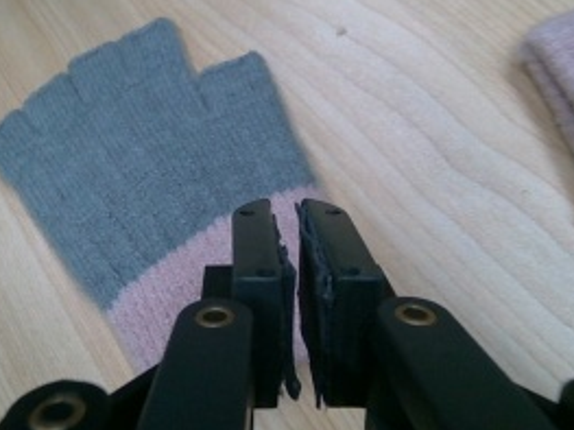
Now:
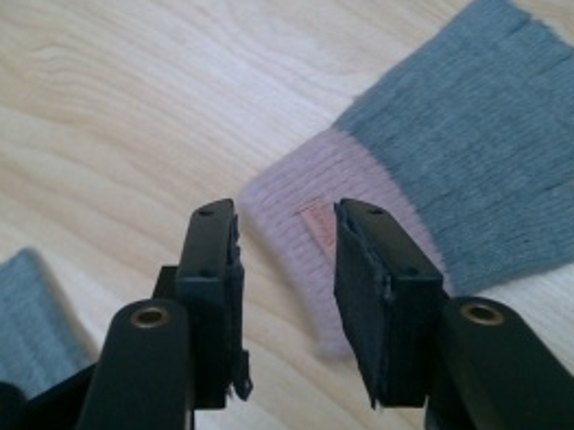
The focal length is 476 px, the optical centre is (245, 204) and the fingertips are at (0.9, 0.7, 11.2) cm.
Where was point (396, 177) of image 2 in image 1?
out of view
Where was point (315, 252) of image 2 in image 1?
out of view
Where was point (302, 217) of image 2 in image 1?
out of view
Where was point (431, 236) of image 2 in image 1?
out of view
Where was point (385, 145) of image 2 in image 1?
out of view
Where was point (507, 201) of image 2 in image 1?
out of view
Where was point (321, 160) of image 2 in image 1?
out of view
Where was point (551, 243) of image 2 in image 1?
out of view
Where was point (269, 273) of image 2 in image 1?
[536, 132]
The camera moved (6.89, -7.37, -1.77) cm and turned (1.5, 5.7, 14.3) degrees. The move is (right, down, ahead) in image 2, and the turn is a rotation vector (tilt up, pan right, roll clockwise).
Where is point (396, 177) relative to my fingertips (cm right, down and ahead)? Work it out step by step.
In image 1: out of view, so can't triangulate
Depth by eye ≈ 18.9 cm
Right of the camera = (x - centre x) × depth / focal length = (396 - 245) × 18.9 / 476 = 6.0 cm
Down from the camera = (y - centre y) × depth / focal length = (177 - 204) × 18.9 / 476 = -1.1 cm
From the fingertips = (right, down, depth) - fingertips = (6.0, -1.1, 18.9) - (0.9, 0.7, 11.2) = (5.1, -1.8, 7.7) cm
Is that point where the fingertips would close? no
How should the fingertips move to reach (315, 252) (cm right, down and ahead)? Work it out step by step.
In image 1: out of view, so can't triangulate
Depth by eye ≈ 17.8 cm
Right of the camera = (x - centre x) × depth / focal length = (315 - 245) × 17.8 / 476 = 2.6 cm
Down from the camera = (y - centre y) × depth / focal length = (252 - 204) × 17.8 / 476 = 1.8 cm
From the fingertips = (right, down, depth) - fingertips = (2.6, 1.8, 17.8) - (0.9, 0.7, 11.2) = (1.7, 1.1, 6.6) cm
Is that point where the fingertips would close? no
